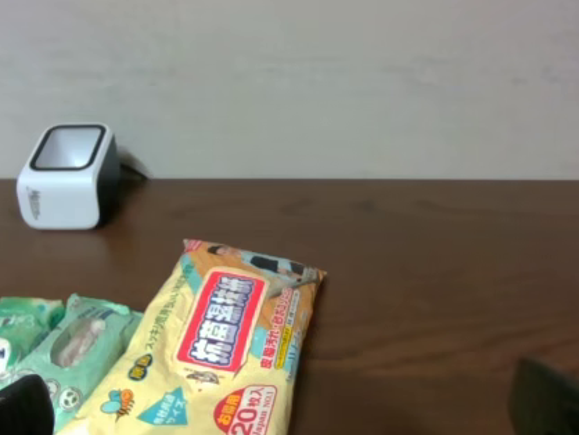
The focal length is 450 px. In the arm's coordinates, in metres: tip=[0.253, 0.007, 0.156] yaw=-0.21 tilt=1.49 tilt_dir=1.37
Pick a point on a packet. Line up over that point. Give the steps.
Packet: pixel (22, 317)
Going straight down, the gripper lands: below the picture
Gap right in the picture ≈ -0.181 m
Gap up in the picture ≈ 0.187 m
Picture right, in the arm's axes = (cos(yaw), sin(yaw)) = (cos(-0.21), sin(-0.21)) = (0.978, -0.208)
Picture up, in the arm's axes = (-sin(yaw), cos(yaw)) = (0.208, 0.978)
Move = gap right × picture right + gap up × picture up = -0.181 × (0.978, -0.208) + 0.187 × (0.208, 0.978) = (-0.138, 0.221) m
Goal = tip + move = (0.253, 0.007) + (-0.138, 0.221) = (0.115, 0.228) m
Distance to move = √((-0.138)² + 0.221²) = 0.261 m
Lined up already (within 0.02 m)? 0.261 ≥ 0.02, so no
